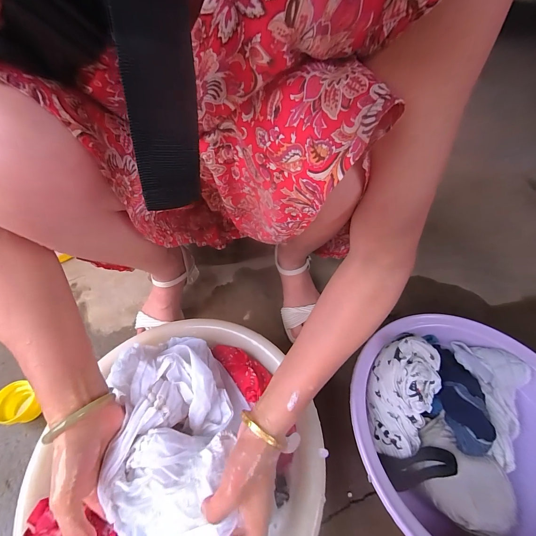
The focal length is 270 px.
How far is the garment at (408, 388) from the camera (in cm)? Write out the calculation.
Edge pixels: (421, 336), (379, 453)
Actual span ≈ 17.8 cm
Span in the image = √((421 - 379)² + (453 - 336)²) = 124 px
Depth = focal length × actual span / span in the image = 270 × 17.8 / 124 = 38.8 cm
